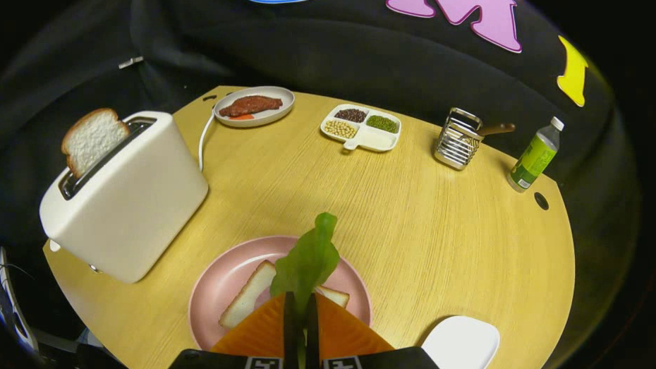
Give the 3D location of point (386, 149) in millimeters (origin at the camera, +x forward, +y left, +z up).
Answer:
(412, -108, 74)

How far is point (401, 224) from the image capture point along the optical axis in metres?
0.316

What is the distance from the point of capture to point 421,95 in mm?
524

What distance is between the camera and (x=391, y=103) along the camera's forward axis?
0.569 m

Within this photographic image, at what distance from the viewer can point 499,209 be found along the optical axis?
13.21 inches

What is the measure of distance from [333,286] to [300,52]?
620 mm

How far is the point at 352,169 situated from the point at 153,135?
30.4 centimetres

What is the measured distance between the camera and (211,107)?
55.8cm

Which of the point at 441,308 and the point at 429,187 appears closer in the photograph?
the point at 441,308

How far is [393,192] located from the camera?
35.9cm

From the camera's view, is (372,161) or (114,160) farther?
(372,161)

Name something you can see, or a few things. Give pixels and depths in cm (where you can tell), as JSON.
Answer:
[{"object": "pink plate", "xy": [214, 279], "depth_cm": 21.7}, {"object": "white toaster", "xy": [128, 195], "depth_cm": 17.6}, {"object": "green bottle", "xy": [535, 154]}, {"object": "white tray", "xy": [461, 350], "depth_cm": 16.9}, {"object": "wire utensil holder", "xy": [458, 139]}, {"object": "round wooden table", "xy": [446, 237], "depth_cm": 29.9}]

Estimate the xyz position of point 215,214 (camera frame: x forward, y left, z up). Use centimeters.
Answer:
(30.7, 16.4, -4.9)

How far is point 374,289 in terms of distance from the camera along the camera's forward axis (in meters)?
0.248

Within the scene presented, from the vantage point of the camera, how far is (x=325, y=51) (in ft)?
1.676

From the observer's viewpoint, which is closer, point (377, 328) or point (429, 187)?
point (377, 328)

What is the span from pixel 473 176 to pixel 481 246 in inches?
6.72

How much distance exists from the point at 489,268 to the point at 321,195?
29.3cm
